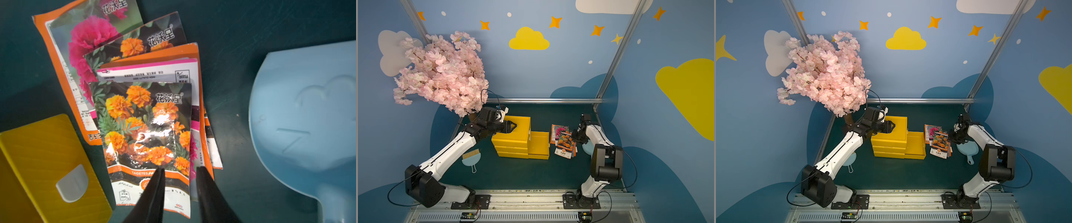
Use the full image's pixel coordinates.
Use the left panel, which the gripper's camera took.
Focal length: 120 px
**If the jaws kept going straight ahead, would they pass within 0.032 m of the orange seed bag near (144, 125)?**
no

